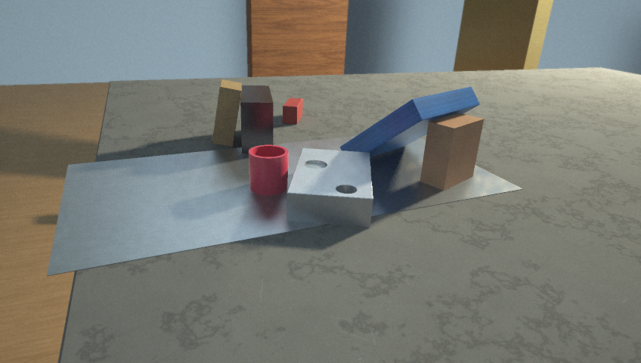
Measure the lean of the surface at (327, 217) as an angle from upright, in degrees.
about 0°

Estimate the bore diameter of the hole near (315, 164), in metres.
about 0.025 m

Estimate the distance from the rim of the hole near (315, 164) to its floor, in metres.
about 0.003 m

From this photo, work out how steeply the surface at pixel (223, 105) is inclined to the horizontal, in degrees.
about 90°

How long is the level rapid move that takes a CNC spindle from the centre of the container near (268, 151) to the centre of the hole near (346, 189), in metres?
about 0.099 m

